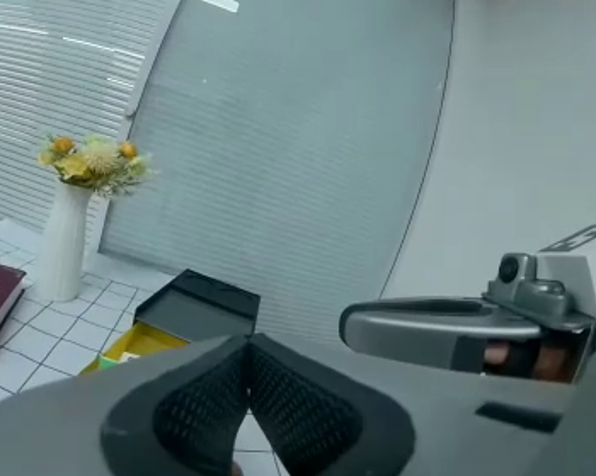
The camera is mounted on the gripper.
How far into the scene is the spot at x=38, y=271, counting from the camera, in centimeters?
33.7 centimeters.
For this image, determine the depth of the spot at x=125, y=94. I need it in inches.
22.4 inches.
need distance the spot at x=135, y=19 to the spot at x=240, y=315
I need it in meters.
0.907 meters.
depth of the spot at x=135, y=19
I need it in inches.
20.2 inches.
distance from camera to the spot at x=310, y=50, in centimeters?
75.1 centimeters.
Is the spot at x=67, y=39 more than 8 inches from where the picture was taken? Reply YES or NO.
YES.
